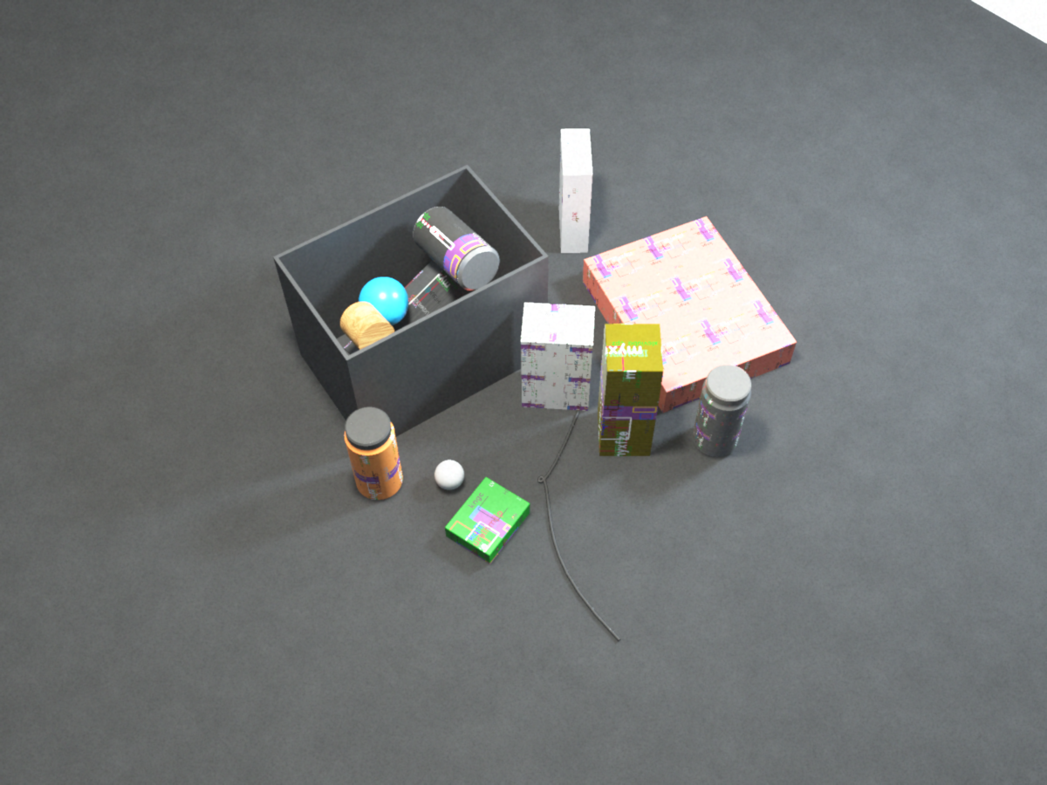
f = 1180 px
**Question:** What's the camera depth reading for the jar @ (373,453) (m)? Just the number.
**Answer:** 1.48

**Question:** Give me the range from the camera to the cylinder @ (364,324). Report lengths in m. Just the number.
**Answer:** 1.50

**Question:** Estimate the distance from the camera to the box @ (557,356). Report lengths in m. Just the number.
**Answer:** 1.56

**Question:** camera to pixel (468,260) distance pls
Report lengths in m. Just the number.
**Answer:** 1.53

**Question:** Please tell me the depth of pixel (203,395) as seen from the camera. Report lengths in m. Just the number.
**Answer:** 1.68

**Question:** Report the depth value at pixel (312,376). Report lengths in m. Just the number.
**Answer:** 1.70

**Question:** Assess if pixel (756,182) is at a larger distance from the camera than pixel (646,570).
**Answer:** Yes.

